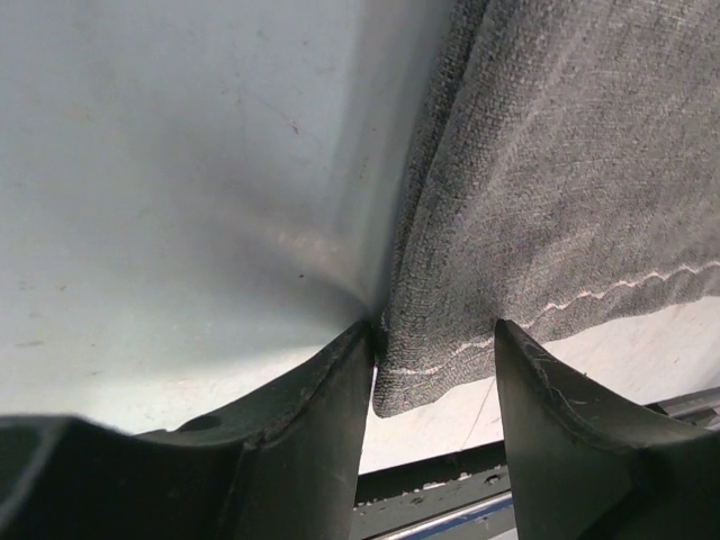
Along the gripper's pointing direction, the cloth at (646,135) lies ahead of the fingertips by 5.3 cm.
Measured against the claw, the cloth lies right.
